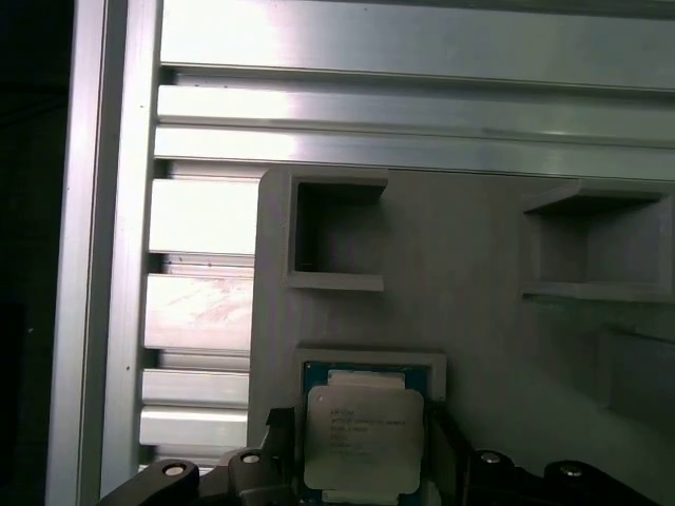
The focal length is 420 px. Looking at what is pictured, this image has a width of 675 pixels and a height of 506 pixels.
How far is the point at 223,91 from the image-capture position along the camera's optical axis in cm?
17.7

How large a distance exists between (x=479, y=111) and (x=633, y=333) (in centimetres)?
11.0

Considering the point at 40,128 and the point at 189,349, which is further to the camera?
the point at 40,128

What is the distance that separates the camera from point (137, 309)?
0.174 meters

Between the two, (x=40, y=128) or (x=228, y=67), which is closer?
(x=228, y=67)

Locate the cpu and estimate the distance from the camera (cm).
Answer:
(364, 433), 14.8 cm

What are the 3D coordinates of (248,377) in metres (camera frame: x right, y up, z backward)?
(-0.035, -0.048, -0.167)

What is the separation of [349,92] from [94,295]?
0.451 ft

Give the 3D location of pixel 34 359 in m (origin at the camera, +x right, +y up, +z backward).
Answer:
(-0.719, -0.245, -0.989)

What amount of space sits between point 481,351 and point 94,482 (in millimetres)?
169

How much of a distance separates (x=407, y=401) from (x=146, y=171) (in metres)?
0.139

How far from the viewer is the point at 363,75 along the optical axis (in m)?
0.177

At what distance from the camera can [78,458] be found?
172 millimetres

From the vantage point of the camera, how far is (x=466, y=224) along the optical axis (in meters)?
0.170

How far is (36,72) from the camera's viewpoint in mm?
995

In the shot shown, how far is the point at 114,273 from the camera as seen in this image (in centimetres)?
17.4

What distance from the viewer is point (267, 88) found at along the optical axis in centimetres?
17.8
